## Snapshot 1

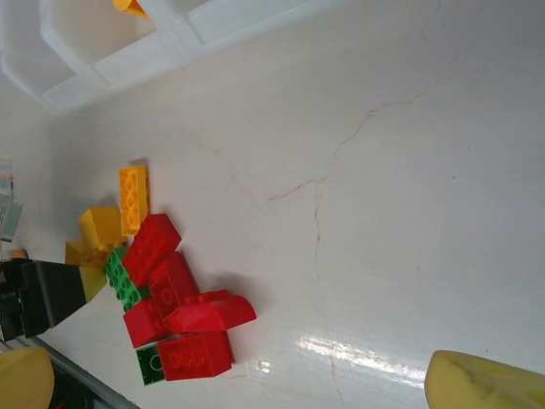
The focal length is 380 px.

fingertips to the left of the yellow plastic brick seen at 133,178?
No.
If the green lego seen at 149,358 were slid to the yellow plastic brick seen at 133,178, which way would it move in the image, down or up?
up
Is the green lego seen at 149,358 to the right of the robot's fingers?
No.
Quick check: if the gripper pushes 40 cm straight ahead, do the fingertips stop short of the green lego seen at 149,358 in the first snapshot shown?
No.
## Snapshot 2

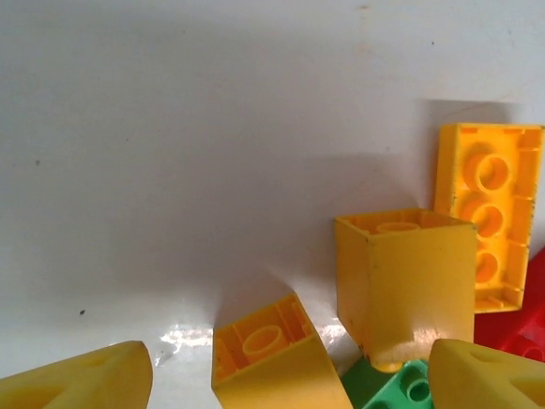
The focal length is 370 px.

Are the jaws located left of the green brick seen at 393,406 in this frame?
Yes.
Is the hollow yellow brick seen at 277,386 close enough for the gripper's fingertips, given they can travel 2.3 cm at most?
Yes.
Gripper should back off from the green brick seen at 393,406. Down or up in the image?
up
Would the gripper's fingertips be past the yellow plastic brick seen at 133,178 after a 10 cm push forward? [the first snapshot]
No.
